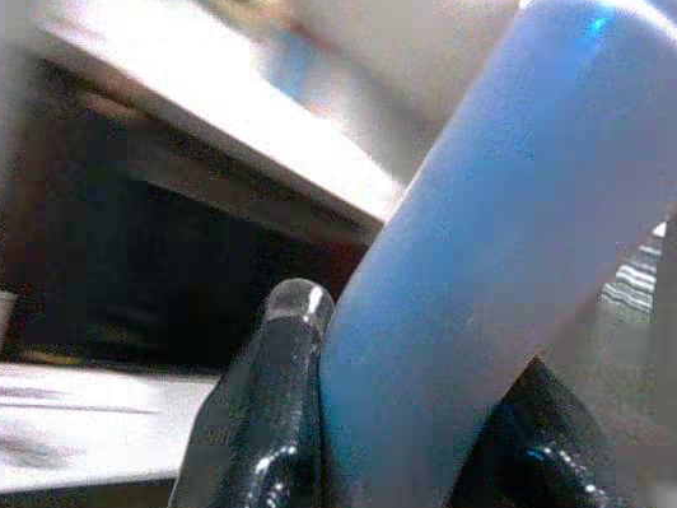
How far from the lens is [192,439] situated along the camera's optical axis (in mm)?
60

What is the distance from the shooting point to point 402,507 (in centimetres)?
6.8

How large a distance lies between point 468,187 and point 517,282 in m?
0.012

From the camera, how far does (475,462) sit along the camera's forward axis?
0.201 feet

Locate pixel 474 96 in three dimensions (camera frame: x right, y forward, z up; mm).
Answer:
(16, 61, 19)

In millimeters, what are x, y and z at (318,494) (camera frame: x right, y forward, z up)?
(-2, 54, -25)

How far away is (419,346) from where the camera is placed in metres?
0.062

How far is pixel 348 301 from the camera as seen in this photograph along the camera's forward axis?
2.62 inches

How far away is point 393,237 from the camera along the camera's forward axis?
6.3cm

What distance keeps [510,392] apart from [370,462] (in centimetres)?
2.0

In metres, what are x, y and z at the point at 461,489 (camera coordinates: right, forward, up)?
(0.015, 0.064, -0.030)

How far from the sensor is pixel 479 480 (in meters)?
0.060

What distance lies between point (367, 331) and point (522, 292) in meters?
0.019

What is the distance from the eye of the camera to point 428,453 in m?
0.064

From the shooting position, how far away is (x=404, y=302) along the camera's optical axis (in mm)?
62

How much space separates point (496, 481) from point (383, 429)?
1.5 centimetres
